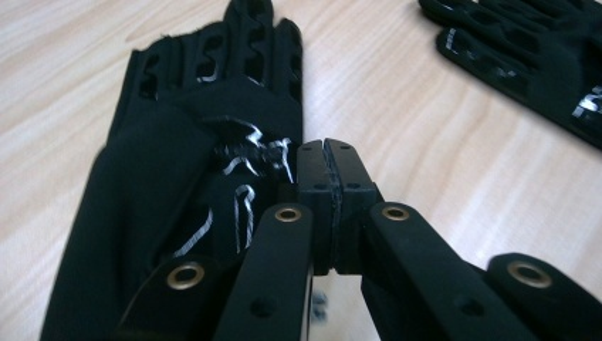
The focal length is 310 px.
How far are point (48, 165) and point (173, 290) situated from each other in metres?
0.145

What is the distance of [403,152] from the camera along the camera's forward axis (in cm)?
15.9

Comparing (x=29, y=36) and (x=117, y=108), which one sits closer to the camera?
(x=117, y=108)

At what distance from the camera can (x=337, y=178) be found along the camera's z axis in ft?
0.302

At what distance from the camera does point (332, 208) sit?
0.281 ft

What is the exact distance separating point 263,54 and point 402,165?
0.095 m

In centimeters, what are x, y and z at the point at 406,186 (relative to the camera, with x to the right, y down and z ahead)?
(5.2, 0.8, 15.1)

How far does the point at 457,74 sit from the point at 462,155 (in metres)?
0.054

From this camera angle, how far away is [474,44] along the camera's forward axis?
0.567 feet

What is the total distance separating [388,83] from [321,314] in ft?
0.419

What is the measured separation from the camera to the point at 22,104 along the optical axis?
16.8 cm

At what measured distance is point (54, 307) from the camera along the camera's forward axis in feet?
0.351

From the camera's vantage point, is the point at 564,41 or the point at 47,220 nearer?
the point at 47,220

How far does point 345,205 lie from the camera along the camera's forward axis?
0.084 m

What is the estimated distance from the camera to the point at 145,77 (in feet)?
0.555

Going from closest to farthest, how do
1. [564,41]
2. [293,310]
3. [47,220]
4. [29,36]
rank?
[293,310] < [47,220] < [564,41] < [29,36]

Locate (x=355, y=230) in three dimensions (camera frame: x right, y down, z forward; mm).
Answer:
(15, 17, 85)

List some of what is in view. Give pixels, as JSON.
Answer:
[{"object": "black glove", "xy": [178, 164]}]
